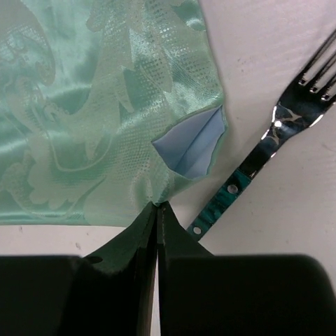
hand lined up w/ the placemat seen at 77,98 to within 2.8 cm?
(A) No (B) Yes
(A) No
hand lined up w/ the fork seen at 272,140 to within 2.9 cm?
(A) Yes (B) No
(B) No
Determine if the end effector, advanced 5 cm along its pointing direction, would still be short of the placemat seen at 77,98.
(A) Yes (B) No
(A) Yes
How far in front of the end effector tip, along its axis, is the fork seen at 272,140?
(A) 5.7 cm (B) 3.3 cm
(B) 3.3 cm
